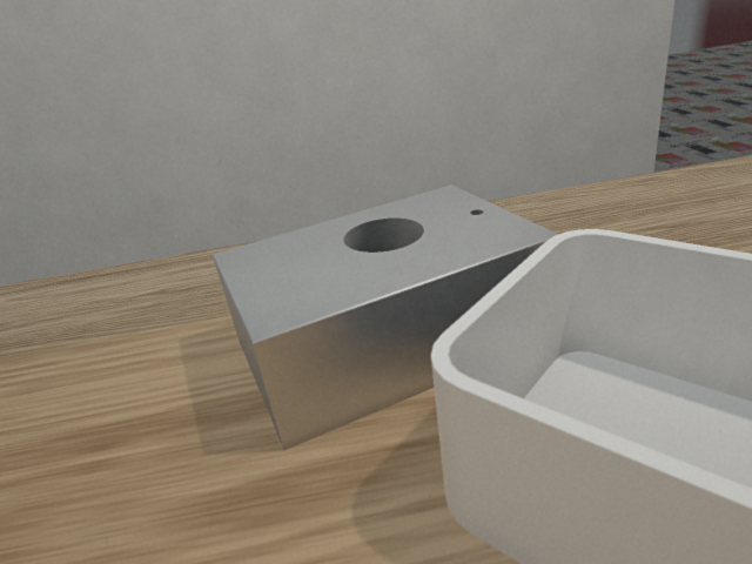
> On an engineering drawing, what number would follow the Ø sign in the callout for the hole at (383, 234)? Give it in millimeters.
About 38 mm
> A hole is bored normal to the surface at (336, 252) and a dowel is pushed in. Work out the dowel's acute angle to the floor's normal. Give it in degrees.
About 0 deg
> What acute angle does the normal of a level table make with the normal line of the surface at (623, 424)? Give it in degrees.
About 0 deg
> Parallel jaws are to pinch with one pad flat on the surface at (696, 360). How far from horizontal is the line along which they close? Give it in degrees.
About 0 deg
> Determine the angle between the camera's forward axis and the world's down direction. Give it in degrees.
About 61 deg
